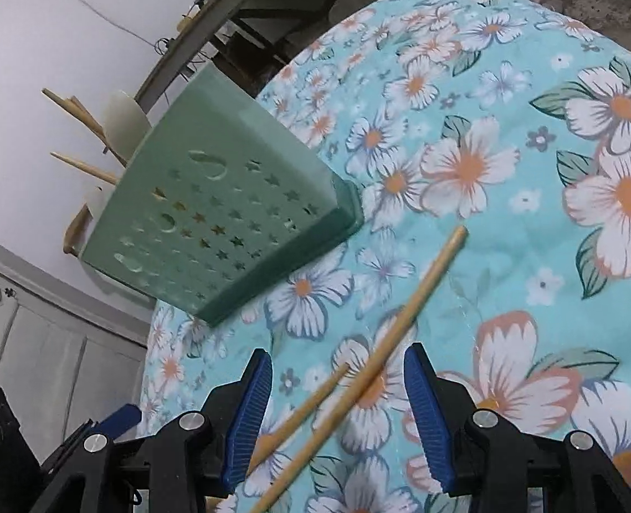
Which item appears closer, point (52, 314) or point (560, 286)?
point (560, 286)

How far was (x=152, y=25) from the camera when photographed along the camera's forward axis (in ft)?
5.61

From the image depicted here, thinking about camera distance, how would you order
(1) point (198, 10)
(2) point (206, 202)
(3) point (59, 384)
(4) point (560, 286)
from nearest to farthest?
(4) point (560, 286), (2) point (206, 202), (1) point (198, 10), (3) point (59, 384)

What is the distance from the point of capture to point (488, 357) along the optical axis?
123 mm

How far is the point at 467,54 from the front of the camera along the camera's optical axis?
218 mm

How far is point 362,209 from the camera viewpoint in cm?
22.7

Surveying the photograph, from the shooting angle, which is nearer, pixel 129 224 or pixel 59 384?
pixel 129 224

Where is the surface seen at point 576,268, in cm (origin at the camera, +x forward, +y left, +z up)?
(11.0, -10.6, -0.4)

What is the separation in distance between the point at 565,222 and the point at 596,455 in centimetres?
10.5

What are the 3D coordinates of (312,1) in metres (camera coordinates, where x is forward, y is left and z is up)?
(1.356, 0.034, 1.271)

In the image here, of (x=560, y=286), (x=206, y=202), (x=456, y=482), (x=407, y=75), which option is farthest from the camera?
(x=407, y=75)

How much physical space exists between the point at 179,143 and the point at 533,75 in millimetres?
223

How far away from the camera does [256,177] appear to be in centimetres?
19.8

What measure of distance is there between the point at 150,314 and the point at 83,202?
620 millimetres

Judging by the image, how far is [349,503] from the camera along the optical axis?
130mm

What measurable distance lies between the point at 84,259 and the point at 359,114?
0.27 meters

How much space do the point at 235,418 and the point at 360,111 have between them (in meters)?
0.28

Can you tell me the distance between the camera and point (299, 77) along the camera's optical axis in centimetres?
44.5

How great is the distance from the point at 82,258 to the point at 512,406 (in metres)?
0.30

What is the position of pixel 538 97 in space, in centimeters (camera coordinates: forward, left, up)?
(15.7, -13.1, 9.8)

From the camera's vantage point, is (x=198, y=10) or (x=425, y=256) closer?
(x=425, y=256)

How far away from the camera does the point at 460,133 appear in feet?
0.63

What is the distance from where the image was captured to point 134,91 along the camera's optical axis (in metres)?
1.68
